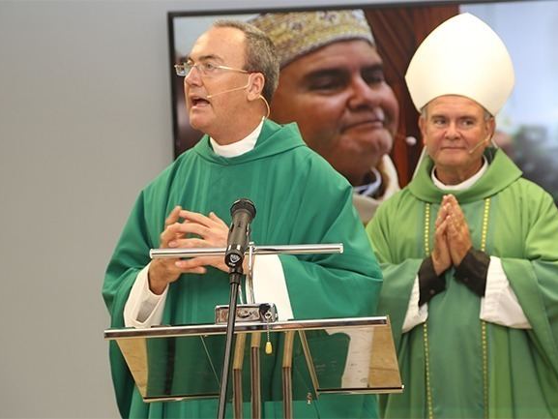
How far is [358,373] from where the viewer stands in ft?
19.9

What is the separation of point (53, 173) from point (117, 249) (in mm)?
3586

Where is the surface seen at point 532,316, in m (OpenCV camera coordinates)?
(1.06, 0.45, 9.82)

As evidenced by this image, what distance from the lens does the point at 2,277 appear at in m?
12.2

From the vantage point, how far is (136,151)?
1227 centimetres

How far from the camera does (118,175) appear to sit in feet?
40.3

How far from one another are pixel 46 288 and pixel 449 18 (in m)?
2.51

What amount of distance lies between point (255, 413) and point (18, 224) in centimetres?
636

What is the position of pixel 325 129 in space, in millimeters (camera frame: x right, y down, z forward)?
(236, -408, 11977)

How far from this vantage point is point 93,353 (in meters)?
12.1

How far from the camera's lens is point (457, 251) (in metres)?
9.98

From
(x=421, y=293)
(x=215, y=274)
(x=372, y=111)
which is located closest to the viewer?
(x=215, y=274)

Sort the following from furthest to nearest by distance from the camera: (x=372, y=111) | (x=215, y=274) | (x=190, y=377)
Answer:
(x=372, y=111) → (x=215, y=274) → (x=190, y=377)

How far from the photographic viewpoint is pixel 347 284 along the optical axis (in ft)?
26.5

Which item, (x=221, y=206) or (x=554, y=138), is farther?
(x=554, y=138)

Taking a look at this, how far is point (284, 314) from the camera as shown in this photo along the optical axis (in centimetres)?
786

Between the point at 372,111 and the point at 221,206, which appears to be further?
the point at 372,111

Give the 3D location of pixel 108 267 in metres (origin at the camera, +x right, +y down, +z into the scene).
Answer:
(-0.64, 0.22, 8.80)

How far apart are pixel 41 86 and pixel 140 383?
628cm

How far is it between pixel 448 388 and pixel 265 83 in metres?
1.84

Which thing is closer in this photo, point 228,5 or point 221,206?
point 221,206

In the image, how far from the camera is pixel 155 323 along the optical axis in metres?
8.30

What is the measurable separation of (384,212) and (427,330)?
797 millimetres
